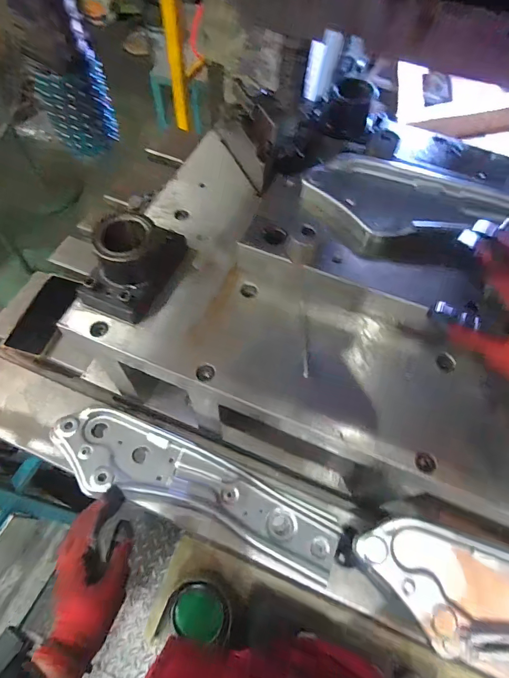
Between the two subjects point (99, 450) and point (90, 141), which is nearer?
point (90, 141)

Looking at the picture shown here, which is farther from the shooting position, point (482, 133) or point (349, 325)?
point (482, 133)

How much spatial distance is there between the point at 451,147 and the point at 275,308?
424 mm

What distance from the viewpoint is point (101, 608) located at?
39.6 cm

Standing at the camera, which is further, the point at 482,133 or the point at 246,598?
the point at 482,133

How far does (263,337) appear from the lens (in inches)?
18.18

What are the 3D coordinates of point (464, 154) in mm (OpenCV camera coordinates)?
(332, -293, 615)

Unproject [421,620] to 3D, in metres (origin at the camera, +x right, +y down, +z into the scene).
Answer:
(0.188, 0.318, 0.438)

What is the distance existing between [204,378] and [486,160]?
0.556m

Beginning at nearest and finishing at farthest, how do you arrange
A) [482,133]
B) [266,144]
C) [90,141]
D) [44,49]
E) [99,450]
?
[44,49], [90,141], [266,144], [99,450], [482,133]

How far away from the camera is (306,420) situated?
1.459 ft

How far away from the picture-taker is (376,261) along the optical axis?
0.456 m

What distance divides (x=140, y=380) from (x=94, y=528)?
0.738ft

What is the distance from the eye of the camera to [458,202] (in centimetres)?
47.1

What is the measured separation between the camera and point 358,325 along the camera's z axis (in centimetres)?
45.3

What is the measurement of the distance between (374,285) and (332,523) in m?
0.333

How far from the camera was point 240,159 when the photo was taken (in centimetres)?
60.0

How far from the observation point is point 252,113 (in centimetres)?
53.0

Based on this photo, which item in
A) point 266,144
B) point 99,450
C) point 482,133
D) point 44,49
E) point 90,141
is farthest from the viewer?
point 482,133

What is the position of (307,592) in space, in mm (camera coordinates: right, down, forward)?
(74, 351, 538)

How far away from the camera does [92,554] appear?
0.406 m

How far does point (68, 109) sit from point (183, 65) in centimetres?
91.2

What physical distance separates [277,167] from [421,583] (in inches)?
21.09
